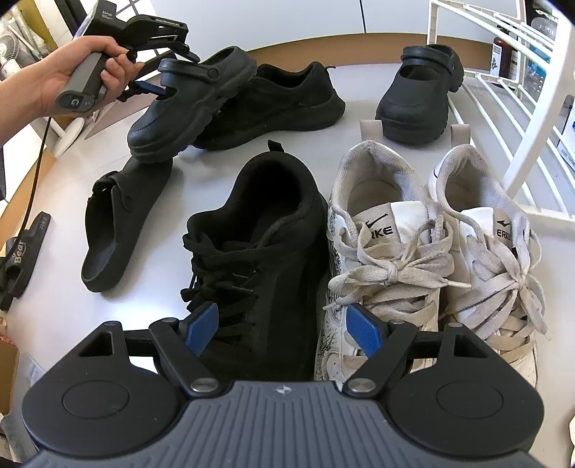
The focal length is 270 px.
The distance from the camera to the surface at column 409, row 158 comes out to 340 mm.
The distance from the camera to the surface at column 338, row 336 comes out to 177 mm.
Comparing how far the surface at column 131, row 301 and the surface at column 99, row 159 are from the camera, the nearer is the surface at column 131, row 301.
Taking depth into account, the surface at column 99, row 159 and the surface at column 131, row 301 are 591 mm apart.
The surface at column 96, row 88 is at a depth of 187 mm.
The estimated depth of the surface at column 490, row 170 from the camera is 189 mm.
